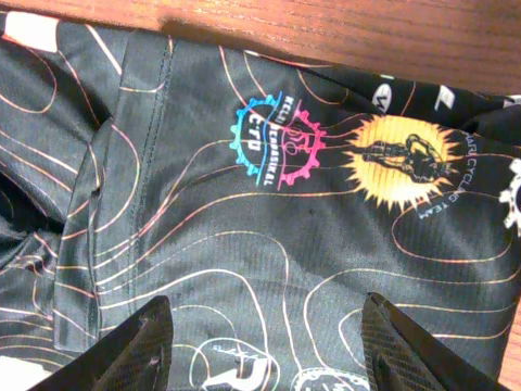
Q1. how much to move the arm left or right and up or down so it lines up with the yellow sun emblem
Roughly is fine.
A1. 5 cm right, 3 cm up

Q2. How much does the wrist need to advance for the fingertips to be even with the yellow sun emblem? Roughly is fine.
A2. 5 cm

